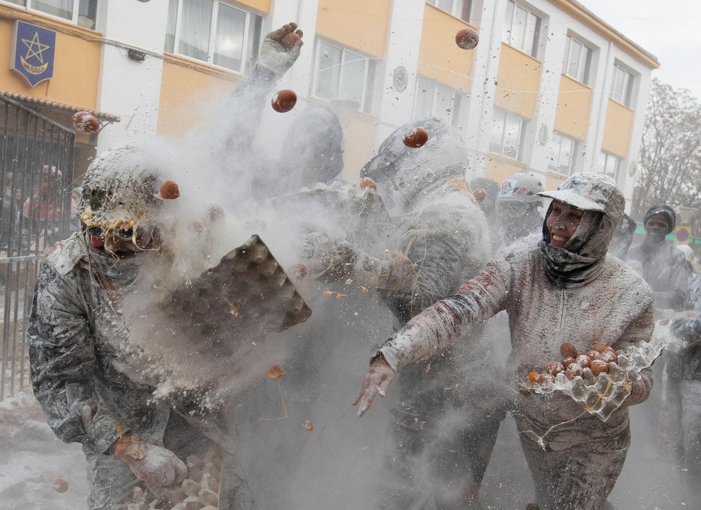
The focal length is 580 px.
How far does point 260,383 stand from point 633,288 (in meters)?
1.92

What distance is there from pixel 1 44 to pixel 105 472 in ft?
18.9

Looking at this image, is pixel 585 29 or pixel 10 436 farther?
pixel 585 29

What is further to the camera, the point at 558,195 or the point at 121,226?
the point at 558,195

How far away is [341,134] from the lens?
13.1 feet

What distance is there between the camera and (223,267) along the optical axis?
233cm

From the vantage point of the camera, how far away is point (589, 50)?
552 cm

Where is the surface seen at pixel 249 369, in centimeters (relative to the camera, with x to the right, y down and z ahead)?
(-50, 57, 289)

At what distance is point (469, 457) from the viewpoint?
136 inches

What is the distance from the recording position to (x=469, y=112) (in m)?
4.05

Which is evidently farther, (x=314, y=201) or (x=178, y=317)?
(x=314, y=201)

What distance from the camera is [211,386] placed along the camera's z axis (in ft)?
8.90

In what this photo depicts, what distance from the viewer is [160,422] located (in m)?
2.64

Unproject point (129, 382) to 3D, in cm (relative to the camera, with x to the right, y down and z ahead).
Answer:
(-97, 56, 255)

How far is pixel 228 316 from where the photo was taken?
256 cm

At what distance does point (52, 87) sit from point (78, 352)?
18.8ft

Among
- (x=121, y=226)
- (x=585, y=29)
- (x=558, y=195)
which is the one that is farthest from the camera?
(x=585, y=29)

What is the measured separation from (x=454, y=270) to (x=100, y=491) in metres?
2.05

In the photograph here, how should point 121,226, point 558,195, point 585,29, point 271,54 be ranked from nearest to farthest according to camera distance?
point 121,226 → point 558,195 → point 271,54 → point 585,29

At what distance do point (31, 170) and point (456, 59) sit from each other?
3404 mm

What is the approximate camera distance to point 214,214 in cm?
263

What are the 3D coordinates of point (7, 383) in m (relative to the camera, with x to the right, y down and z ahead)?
(-2.90, 1.08, 4.89)

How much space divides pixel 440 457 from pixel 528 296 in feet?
4.08
